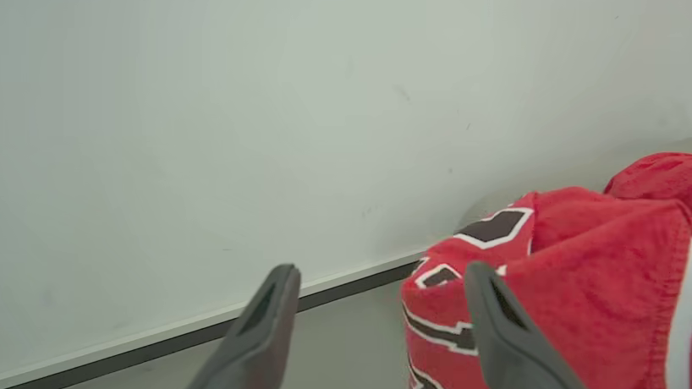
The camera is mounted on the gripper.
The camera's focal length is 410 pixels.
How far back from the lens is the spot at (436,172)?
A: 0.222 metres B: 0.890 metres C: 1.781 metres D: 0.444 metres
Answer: B
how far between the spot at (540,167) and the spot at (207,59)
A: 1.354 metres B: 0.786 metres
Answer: B
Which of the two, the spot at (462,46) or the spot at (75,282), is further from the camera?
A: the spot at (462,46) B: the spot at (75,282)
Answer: A
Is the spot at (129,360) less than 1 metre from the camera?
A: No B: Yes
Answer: B
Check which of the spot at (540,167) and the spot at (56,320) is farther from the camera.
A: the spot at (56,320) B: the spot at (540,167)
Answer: B
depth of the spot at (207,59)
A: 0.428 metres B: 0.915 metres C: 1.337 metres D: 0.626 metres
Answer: D
